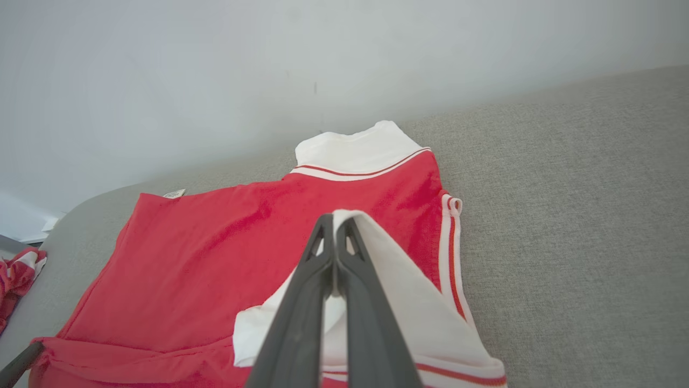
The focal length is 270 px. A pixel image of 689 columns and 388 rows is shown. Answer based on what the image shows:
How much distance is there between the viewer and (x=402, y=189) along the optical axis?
0.751 ft

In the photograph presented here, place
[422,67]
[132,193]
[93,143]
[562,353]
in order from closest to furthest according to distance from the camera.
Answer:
[562,353] < [422,67] < [132,193] < [93,143]

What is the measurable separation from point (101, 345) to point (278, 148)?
1.346 feet

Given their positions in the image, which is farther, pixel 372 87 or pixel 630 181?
pixel 372 87

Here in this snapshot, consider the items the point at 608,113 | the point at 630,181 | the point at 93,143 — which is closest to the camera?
the point at 630,181

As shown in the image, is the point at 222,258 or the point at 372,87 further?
the point at 372,87

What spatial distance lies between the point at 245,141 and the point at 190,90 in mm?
127

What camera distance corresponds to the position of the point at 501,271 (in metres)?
0.180

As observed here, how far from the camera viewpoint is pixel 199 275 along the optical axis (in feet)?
0.868

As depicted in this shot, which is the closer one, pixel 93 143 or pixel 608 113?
pixel 608 113

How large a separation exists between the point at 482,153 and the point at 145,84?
539mm

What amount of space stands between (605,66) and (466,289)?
43.3cm

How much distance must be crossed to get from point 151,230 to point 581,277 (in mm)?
436

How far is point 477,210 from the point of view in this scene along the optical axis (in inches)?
8.27

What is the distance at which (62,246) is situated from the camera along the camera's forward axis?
1.393 ft

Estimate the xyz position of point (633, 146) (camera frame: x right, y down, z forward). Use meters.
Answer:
(0.236, -0.055, 0.202)

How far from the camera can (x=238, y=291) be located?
0.786ft

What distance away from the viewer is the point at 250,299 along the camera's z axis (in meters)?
0.231

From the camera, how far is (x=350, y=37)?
36.6cm

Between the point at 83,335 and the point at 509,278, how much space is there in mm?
413

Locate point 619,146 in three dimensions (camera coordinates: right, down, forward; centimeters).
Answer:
(22.6, -5.5, 20.6)

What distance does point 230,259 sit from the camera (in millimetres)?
264

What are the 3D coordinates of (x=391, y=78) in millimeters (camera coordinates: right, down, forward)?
(72, -210, 408)
